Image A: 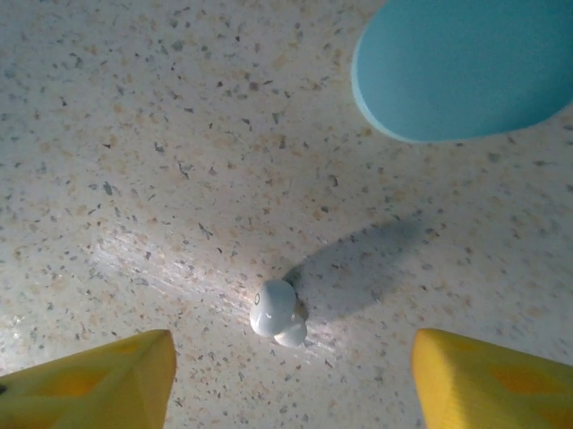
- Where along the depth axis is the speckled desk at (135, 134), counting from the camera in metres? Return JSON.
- {"value_m": 0.126}
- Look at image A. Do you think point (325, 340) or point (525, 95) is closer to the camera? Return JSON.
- {"value": "point (525, 95)"}
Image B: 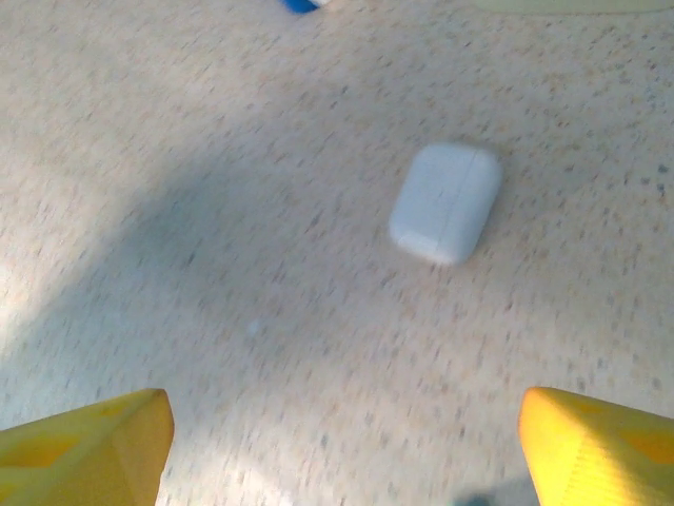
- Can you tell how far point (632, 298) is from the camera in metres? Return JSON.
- {"value_m": 0.181}
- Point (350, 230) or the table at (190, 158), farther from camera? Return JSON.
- {"value": "table at (190, 158)"}
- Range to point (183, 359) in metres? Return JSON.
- {"value_m": 0.248}
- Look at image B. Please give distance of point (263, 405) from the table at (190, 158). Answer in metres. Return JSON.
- {"value_m": 0.169}
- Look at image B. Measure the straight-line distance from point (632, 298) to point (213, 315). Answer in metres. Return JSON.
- {"value_m": 0.217}
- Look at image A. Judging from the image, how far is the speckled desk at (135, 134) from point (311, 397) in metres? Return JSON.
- {"value_m": 0.124}
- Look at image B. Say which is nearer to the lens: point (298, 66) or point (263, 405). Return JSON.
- {"value": "point (263, 405)"}
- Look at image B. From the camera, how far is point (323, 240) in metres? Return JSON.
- {"value_m": 0.234}
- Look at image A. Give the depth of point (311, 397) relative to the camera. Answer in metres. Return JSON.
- {"value_m": 0.144}
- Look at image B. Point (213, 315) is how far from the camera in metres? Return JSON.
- {"value_m": 0.247}
